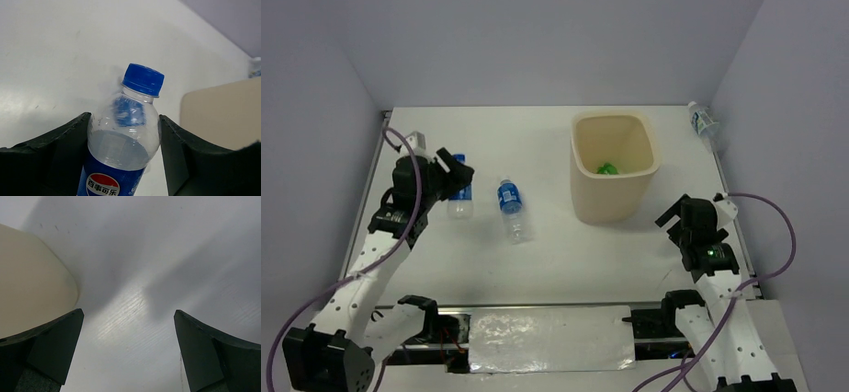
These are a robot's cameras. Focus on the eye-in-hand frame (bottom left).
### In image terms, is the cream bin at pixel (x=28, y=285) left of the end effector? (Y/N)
Y

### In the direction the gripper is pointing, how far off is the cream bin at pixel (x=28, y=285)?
5 centimetres

